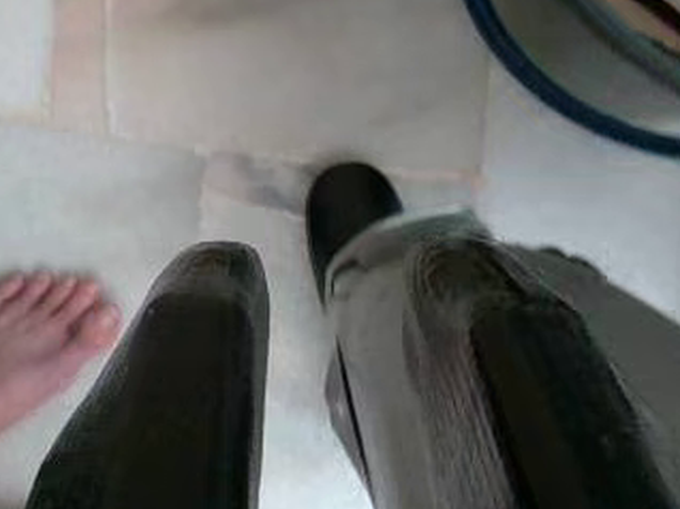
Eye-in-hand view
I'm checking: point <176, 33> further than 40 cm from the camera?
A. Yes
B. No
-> A.
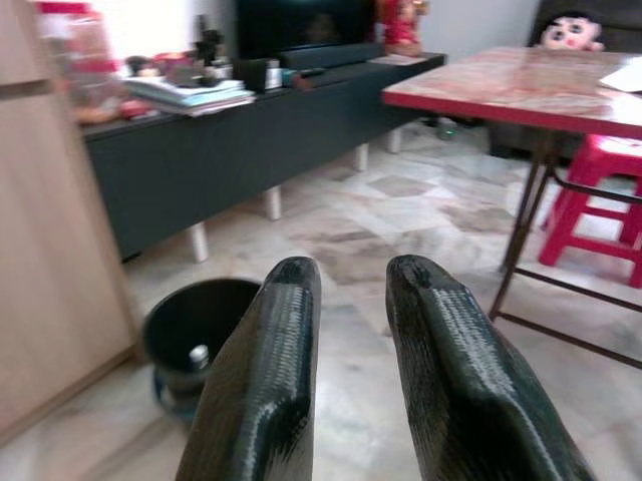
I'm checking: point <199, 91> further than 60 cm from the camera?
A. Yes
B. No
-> A.
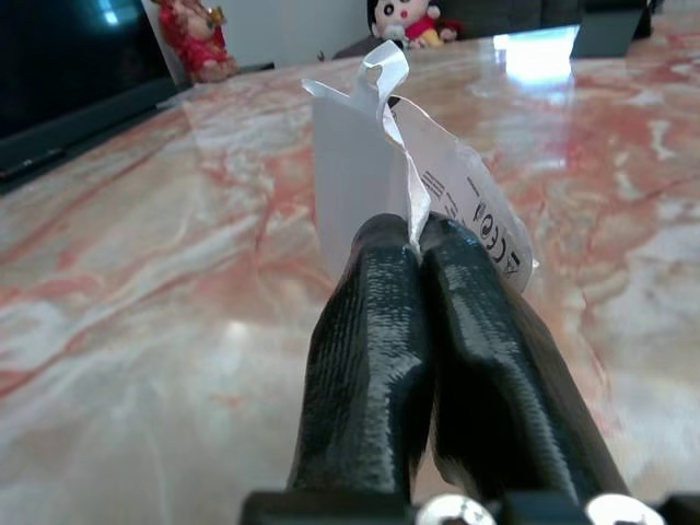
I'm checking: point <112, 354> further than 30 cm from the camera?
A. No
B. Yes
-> A.
